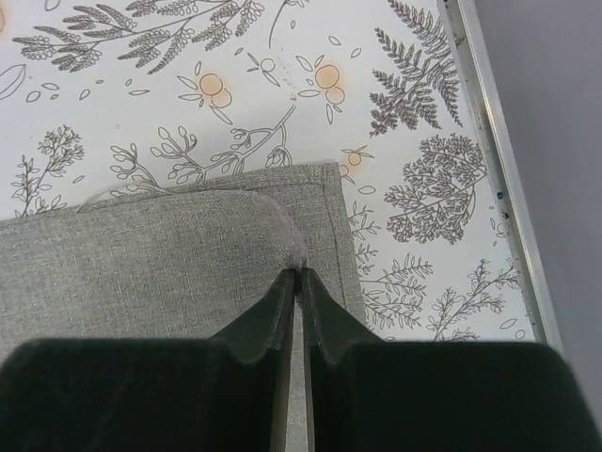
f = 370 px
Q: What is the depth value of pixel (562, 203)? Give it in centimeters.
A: 21.9 centimeters
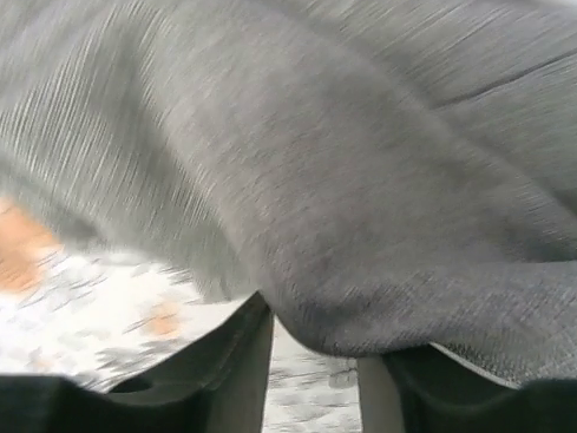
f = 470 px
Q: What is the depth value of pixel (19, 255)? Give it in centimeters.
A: 20.0 centimeters
